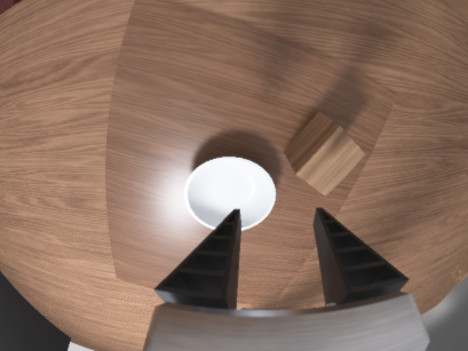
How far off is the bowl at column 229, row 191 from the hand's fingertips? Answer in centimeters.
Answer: 9.5 centimeters
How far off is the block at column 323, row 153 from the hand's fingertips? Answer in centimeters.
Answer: 6.6 centimeters
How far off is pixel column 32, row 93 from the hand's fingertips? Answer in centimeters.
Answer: 30.6 centimeters
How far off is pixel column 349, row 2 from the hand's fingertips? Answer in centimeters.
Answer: 21.0 centimeters
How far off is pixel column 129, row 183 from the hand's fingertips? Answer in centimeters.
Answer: 17.4 centimeters
